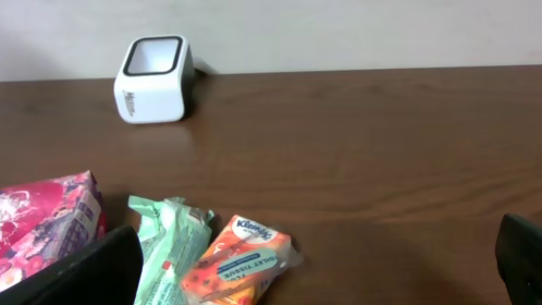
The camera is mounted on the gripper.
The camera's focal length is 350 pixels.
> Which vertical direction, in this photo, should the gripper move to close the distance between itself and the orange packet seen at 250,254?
Down
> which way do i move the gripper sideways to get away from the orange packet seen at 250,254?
Right
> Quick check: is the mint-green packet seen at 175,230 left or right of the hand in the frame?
Left
